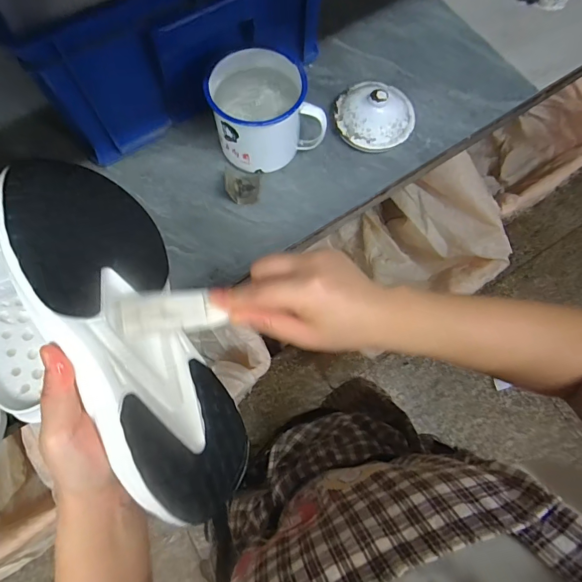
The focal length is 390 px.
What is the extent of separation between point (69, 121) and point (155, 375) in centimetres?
32.9

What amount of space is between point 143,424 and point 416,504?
0.170m

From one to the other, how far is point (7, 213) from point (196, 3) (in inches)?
11.12

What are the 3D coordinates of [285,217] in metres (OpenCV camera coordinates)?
(-0.007, -0.088, 0.474)

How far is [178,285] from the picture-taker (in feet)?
1.424

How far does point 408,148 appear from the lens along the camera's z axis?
1.674ft

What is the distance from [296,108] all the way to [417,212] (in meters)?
0.694

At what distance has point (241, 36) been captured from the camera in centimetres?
43.9

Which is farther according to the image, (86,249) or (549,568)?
(86,249)

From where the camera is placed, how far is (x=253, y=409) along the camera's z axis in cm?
128.7

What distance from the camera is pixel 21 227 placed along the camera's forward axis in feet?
0.810

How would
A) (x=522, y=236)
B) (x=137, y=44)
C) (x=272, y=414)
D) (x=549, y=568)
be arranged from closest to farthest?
(x=549, y=568)
(x=137, y=44)
(x=272, y=414)
(x=522, y=236)

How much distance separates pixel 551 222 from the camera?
1.566m

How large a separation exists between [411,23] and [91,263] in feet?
1.900

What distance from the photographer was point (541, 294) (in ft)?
4.668

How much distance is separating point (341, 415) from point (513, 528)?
11.38 inches

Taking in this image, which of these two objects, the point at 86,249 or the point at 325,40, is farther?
the point at 325,40

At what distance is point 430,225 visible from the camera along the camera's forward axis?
3.350ft

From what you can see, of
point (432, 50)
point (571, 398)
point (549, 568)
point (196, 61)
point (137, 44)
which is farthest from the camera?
point (432, 50)

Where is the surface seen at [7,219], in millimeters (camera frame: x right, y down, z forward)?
(-177, -45, 245)

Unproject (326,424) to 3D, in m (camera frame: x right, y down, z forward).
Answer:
(0.043, 0.160, 0.471)

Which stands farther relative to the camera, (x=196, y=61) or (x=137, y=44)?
(x=196, y=61)

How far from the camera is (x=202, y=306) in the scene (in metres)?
0.283
